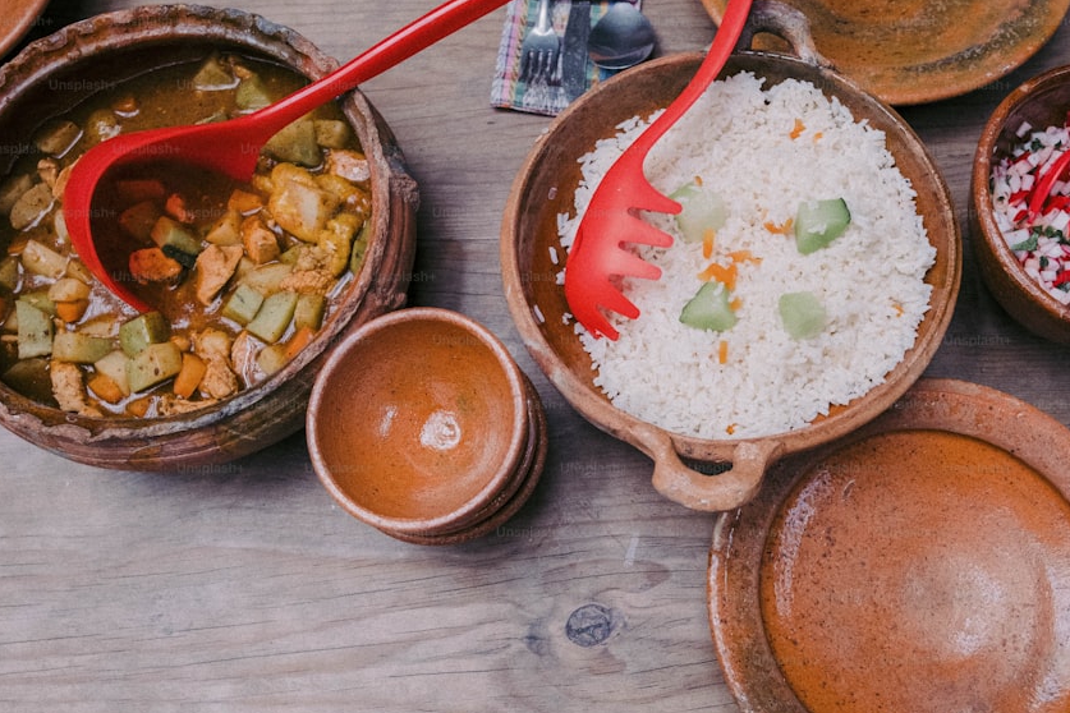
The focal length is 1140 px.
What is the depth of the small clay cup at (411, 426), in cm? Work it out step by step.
Edges: (305, 426), (546, 426)
Actual size across the view ~ 13.2 cm
Size in pixels = 546 - 305 = 241 px
Depth = focal length * actual size / size in pixels = 1140 * 13.2 / 241 = 62.4 cm
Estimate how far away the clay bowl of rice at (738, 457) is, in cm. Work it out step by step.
Edges: (545, 375), (914, 131)
Actual size across the view ~ 24.4 cm
Size in pixels = sqrt((914 - 545)**2 + (375 - 131)**2) = 442 px
Depth = focal length * actual size / size in pixels = 1140 * 24.4 / 442 = 62.9 cm
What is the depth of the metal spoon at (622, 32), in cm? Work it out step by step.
Edges: (621, 1), (621, 70)
Actual size across the view ~ 4.3 cm
Size in pixels = 70 - 1 = 69 px
Depth = focal length * actual size / size in pixels = 1140 * 4.3 / 69 = 71.0 cm
